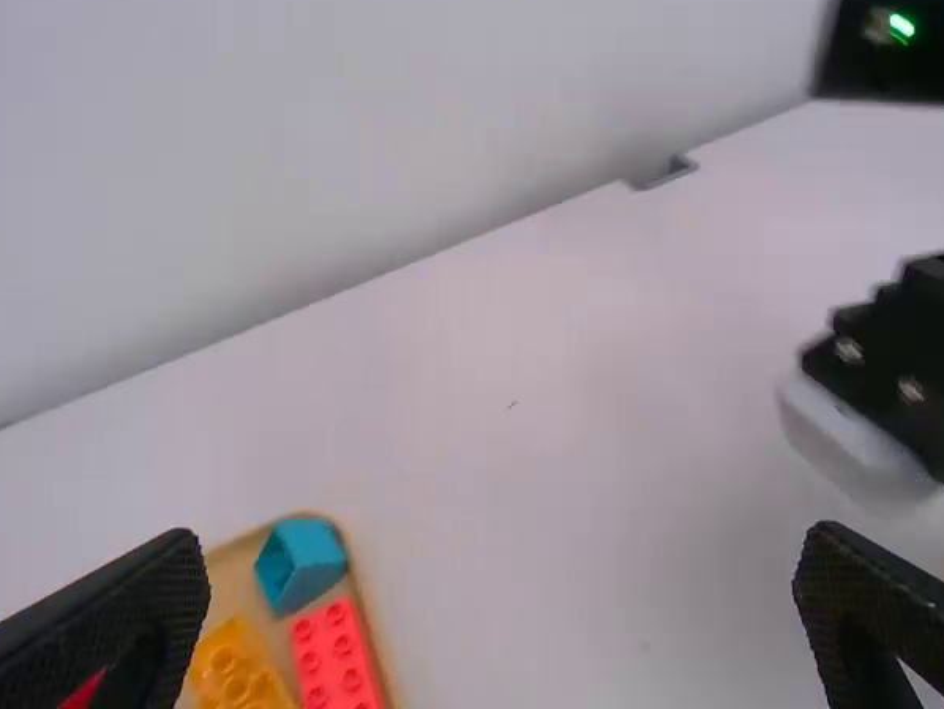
The end effector points straight at the orange studded block located at [236, 667] after shifting 0.12 m to the left and 0.18 m down.
Ignoring sideways offset, the orange studded block located at [236, 667] is ahead of the fingertips along the gripper's axis by 0.11 m.
